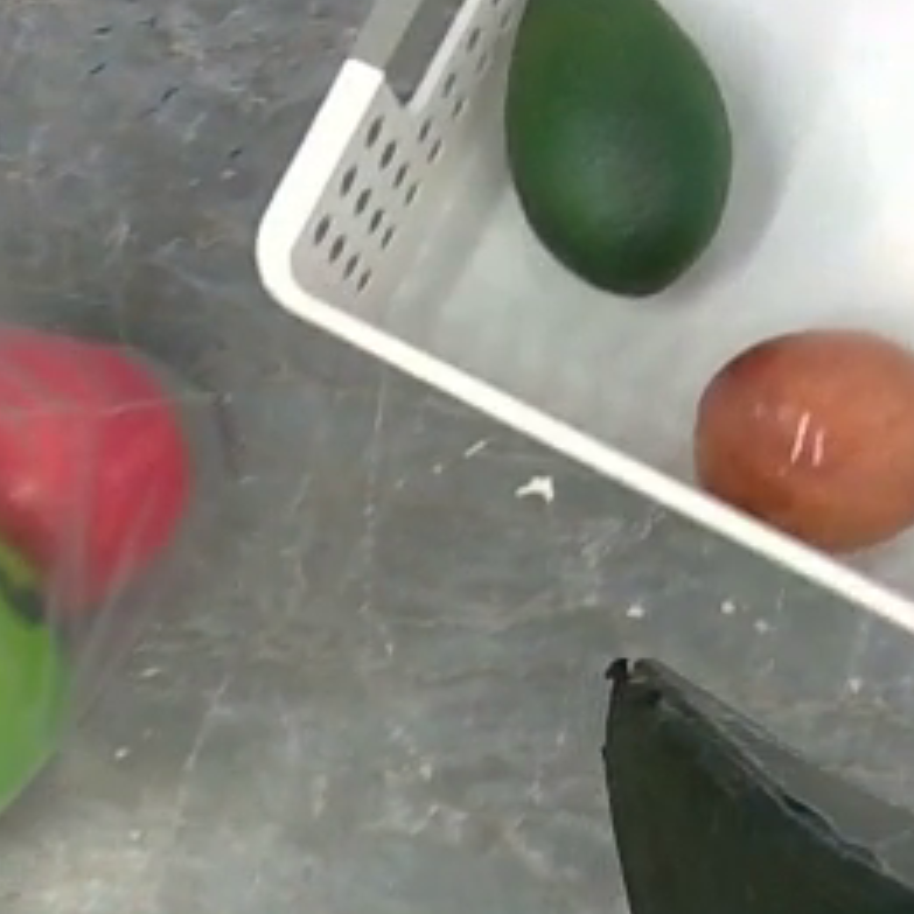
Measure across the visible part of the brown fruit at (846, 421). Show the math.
True span: about 5.5 cm
Edge pixels: (810, 334), (893, 534)
Apparent span = sqrt((893 - 810)^2 + (534 - 334)^2) = 217 px
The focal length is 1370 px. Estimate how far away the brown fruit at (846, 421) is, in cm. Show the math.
Depth = focal length * true span / apparent span = 1370 * 5.5 / 217 = 34.7 cm
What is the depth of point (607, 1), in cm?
37.4
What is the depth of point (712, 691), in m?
0.395
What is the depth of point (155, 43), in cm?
45.4
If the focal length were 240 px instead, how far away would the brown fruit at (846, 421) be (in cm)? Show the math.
Depth = focal length * true span / apparent span = 240 * 5.5 / 217 = 6.1 cm
